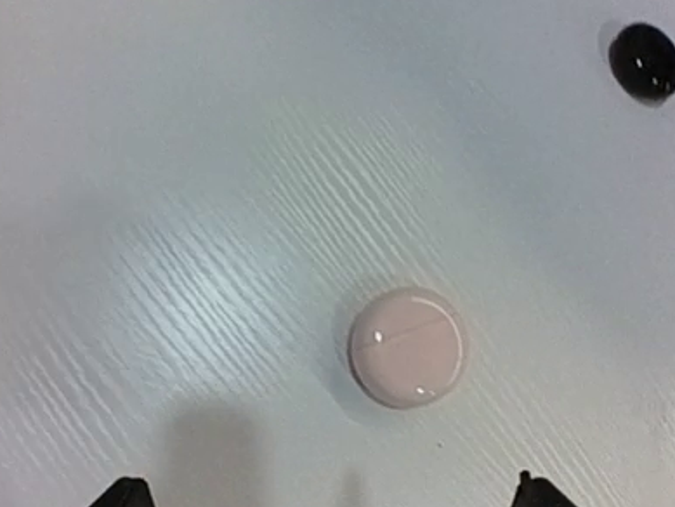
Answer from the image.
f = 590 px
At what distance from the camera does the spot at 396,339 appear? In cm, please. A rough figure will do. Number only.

25

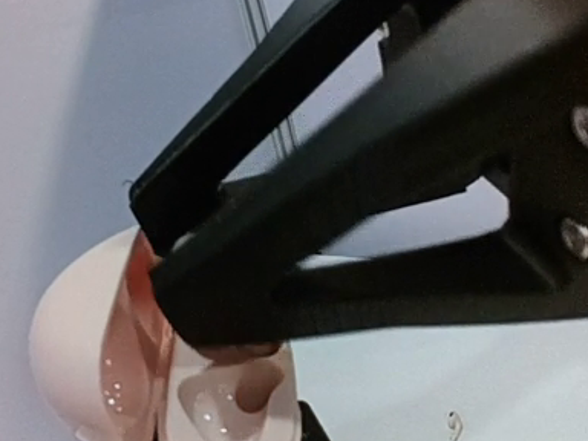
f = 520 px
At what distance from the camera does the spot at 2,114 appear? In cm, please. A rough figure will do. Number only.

47

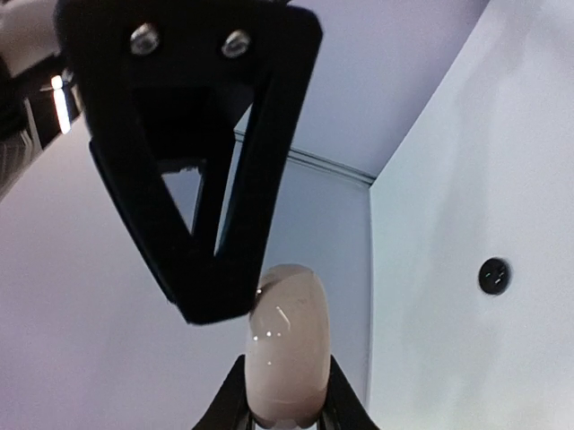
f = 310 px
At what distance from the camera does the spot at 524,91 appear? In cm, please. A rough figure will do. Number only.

34

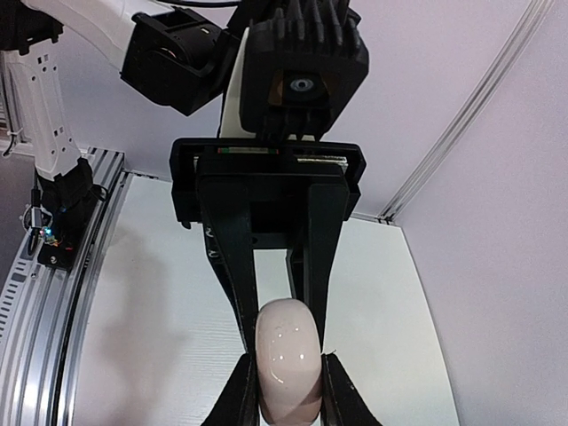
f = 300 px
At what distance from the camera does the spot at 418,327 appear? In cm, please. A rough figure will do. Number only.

59

